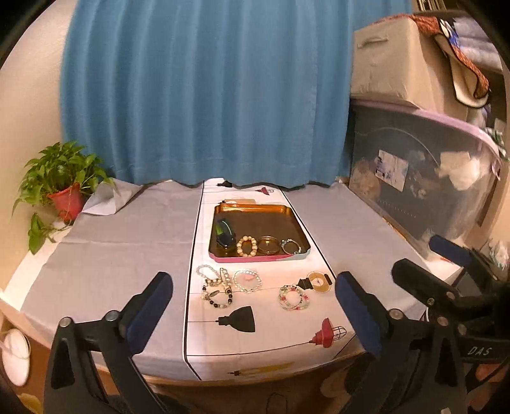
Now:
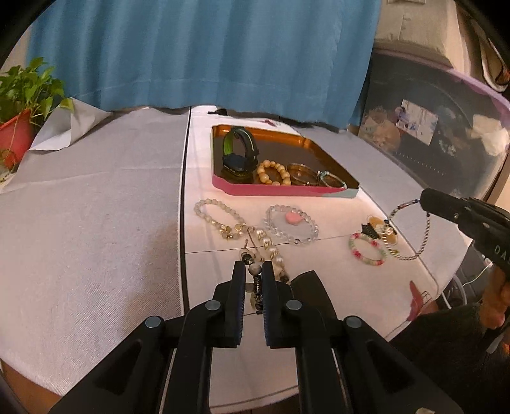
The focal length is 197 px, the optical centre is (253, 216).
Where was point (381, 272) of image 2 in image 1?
[300, 311]
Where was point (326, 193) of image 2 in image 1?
[279, 258]
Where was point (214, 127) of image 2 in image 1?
[216, 207]
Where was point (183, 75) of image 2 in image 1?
[194, 159]
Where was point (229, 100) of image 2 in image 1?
[231, 175]
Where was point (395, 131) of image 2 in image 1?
[376, 180]
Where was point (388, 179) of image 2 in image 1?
[356, 233]
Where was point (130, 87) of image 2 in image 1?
[155, 165]
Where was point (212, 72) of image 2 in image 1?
[216, 152]
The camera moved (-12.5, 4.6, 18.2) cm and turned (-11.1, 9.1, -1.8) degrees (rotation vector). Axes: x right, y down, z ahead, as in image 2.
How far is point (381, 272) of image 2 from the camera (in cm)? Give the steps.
Same point in image 1: (300, 311)
Lens distortion: too large to triangulate
Depth ~ 19.0 cm
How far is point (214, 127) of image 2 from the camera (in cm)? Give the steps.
Same point in image 1: (216, 207)
Lens distortion: too large to triangulate
Depth ~ 40.4 cm
